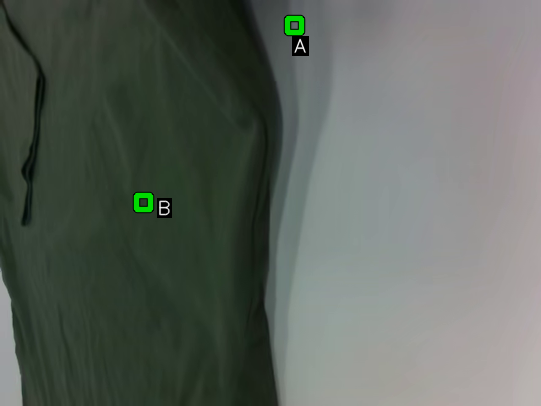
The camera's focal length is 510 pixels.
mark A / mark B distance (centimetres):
16
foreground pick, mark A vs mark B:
mark A
